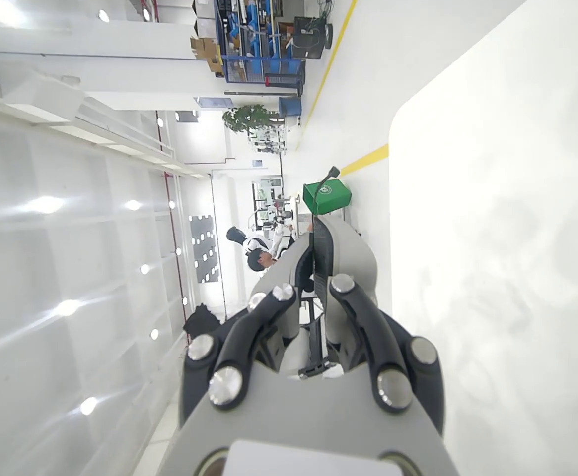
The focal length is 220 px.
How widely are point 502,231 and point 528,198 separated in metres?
0.04

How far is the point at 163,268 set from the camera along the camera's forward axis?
6.42 metres

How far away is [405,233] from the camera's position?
0.36 meters

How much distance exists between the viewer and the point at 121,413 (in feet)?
15.60

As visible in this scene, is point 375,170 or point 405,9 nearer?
point 405,9

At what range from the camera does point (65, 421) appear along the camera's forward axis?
386.9 cm

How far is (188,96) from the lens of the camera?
425.1 centimetres

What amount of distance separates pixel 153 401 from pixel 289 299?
7095 mm

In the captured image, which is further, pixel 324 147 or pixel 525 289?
pixel 324 147

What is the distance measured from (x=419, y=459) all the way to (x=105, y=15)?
6.96m

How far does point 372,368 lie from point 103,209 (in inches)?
242.04

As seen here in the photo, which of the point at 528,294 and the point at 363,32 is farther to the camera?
the point at 363,32

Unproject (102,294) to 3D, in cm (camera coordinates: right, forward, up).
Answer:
(-349.7, 468.4, -106.2)

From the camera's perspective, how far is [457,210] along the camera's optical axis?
0.826ft

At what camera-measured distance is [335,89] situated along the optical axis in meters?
2.60

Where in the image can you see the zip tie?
(314,213)

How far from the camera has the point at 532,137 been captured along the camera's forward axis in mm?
167

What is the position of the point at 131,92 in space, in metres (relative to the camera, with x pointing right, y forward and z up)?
(-2.747, 4.163, 2.593)
